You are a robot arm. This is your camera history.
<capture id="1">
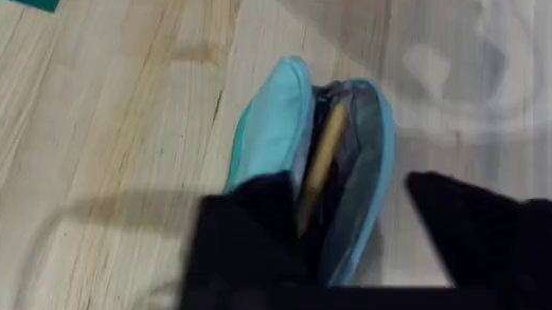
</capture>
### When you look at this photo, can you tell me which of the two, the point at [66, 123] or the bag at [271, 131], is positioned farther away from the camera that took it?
the point at [66, 123]

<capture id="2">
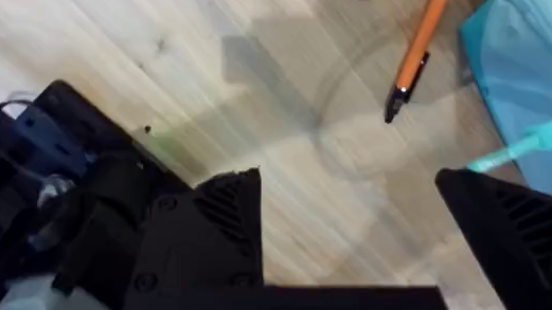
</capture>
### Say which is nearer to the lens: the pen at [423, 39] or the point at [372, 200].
the pen at [423, 39]

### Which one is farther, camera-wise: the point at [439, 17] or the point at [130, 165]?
the point at [130, 165]

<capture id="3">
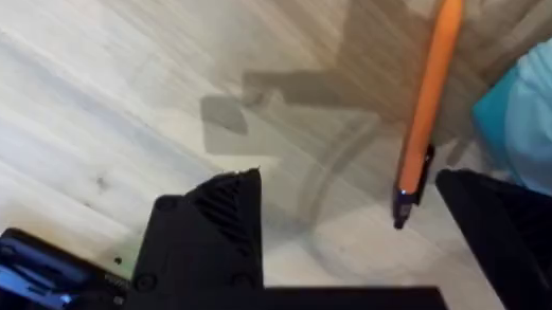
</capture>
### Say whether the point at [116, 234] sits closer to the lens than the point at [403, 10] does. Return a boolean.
false

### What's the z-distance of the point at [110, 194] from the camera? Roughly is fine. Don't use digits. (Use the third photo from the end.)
twenty-nine centimetres

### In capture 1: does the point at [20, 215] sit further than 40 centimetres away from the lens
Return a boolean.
false

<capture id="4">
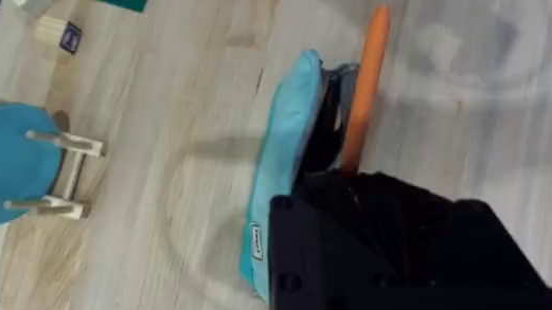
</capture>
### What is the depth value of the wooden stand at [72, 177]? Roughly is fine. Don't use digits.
forty centimetres

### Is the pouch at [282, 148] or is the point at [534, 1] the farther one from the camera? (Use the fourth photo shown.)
the point at [534, 1]

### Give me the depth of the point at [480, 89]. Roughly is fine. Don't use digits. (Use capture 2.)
thirty centimetres

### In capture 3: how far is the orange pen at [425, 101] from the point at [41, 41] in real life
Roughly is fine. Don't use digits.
twenty centimetres

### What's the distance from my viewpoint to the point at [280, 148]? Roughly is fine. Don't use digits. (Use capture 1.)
twenty-three centimetres

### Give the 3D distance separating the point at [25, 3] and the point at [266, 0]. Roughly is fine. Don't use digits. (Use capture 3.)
twelve centimetres

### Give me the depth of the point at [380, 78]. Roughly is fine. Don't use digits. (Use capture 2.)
thirty-two centimetres

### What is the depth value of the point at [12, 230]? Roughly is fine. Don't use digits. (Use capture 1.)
twenty-seven centimetres

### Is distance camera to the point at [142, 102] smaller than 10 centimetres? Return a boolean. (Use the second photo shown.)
false

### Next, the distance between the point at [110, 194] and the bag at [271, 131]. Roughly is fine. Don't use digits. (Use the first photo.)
fourteen centimetres

